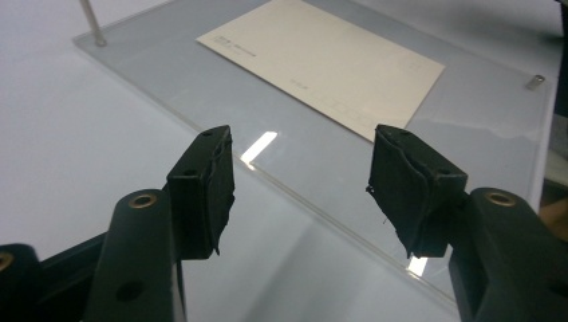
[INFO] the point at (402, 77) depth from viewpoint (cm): 25.6
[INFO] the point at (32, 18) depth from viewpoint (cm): 24.9
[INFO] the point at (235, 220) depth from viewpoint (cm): 15.6
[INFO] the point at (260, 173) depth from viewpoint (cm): 17.6
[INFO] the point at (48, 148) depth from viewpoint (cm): 17.0
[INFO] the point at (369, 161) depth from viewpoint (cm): 19.2
